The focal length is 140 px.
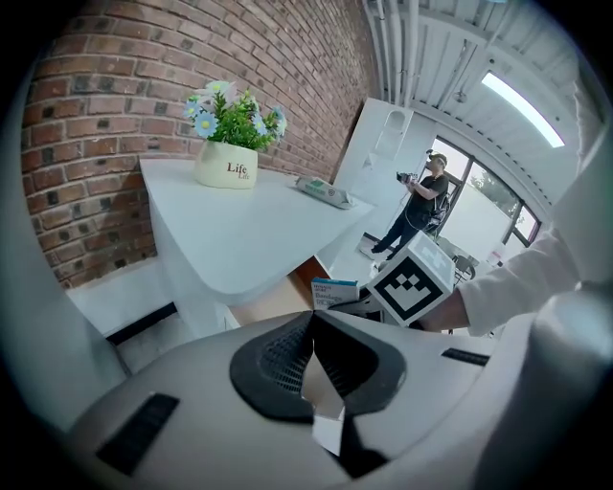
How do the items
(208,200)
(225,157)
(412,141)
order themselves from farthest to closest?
(412,141), (225,157), (208,200)

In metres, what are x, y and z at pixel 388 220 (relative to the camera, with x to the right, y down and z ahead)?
(1.554, -0.444, 2.583)

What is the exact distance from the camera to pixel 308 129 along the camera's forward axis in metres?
0.896

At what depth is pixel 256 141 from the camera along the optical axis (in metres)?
0.233

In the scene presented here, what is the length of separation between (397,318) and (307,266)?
1.097ft

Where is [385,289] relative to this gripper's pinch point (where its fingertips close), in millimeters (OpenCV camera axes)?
(73, -5, 28)

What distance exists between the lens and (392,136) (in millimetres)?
1265

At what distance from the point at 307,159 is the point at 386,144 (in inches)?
39.63

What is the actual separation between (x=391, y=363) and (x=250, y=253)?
0.118m

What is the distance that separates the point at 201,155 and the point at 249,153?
8.7 cm

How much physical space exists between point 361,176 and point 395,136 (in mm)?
649

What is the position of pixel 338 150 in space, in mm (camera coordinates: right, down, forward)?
(348, -1068, 1479)

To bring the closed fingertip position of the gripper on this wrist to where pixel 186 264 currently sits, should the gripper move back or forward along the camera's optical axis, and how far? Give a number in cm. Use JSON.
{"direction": "back", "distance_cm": 2.6}

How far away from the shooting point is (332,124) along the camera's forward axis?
3.612 ft

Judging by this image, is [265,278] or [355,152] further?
[355,152]

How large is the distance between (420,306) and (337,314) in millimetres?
90

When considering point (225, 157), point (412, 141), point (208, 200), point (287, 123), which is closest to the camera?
point (208, 200)

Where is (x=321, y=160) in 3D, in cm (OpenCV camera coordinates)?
(12.6, -80.4, 128.1)

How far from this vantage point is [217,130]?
0.179 meters

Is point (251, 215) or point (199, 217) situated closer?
point (199, 217)

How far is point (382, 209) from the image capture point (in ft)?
8.432

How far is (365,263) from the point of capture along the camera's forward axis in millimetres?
1869

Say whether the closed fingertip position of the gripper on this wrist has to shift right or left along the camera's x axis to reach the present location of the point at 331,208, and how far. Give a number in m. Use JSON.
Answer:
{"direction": "right", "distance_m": 0.059}

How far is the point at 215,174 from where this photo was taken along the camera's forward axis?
0.212 m

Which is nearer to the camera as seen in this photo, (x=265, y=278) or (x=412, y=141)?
(x=265, y=278)

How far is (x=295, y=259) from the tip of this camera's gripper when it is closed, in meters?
0.049

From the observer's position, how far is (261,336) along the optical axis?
0.070 m
